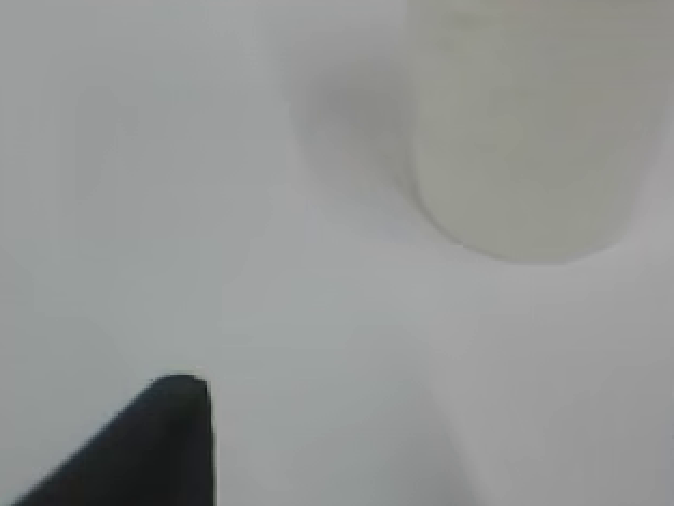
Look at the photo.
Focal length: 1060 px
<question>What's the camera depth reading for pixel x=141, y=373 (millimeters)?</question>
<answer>205</answer>
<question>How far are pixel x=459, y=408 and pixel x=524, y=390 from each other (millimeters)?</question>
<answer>13</answer>
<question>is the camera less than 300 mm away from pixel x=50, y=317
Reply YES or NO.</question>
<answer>YES</answer>
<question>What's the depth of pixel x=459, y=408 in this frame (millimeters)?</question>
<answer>198</answer>
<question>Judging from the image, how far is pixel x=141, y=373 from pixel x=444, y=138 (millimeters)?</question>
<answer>74</answer>
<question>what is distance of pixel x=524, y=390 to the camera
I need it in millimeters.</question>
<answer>200</answer>
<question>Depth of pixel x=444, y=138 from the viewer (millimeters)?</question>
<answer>210</answer>
